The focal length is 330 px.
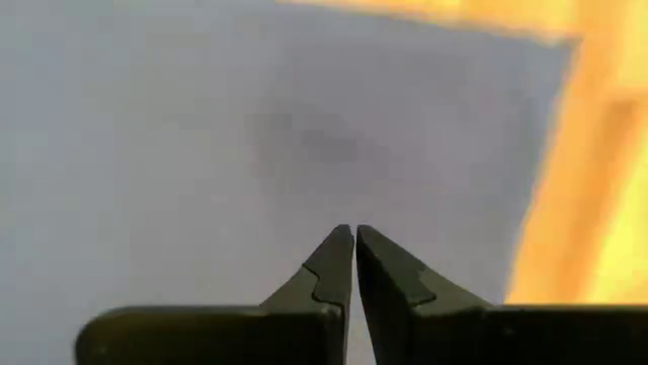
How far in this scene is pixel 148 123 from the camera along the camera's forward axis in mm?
131

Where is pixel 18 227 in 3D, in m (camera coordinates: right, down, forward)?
(-0.129, 0.017, 0.135)

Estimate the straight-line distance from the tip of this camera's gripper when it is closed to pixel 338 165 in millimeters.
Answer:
45

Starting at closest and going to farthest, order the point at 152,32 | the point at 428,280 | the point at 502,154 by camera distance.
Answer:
the point at 428,280, the point at 152,32, the point at 502,154

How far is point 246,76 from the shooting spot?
0.429 ft

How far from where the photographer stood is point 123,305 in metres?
0.150

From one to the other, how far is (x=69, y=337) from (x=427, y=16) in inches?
8.41

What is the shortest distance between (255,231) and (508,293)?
0.137 meters

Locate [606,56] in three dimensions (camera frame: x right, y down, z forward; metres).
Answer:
(0.125, -0.058, 0.144)

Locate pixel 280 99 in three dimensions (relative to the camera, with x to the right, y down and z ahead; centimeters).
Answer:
(-1.9, -3.5, 13.5)

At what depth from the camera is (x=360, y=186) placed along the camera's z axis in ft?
0.487

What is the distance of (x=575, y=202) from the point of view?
0.535ft

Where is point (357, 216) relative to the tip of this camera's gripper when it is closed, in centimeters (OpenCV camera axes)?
(0.4, -0.5, 4.3)

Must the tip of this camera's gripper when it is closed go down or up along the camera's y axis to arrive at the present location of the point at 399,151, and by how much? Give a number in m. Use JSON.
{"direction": "up", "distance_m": 0.034}

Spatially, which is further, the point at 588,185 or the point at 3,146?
the point at 588,185

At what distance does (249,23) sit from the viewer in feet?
0.413

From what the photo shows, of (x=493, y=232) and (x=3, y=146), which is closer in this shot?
(x=3, y=146)

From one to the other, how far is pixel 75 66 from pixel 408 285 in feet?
0.463

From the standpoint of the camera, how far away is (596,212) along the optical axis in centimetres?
16.6

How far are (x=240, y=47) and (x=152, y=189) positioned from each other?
69mm

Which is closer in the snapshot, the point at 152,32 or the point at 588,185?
the point at 152,32

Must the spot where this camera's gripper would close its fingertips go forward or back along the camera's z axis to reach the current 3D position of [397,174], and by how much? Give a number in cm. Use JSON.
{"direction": "forward", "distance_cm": 3.9}

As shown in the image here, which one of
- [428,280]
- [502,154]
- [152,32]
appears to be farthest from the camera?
[502,154]

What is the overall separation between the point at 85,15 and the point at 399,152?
13.3 cm

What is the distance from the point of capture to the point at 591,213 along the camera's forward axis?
0.166m

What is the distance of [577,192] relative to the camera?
0.162 metres

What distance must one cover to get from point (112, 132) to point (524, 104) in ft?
0.579
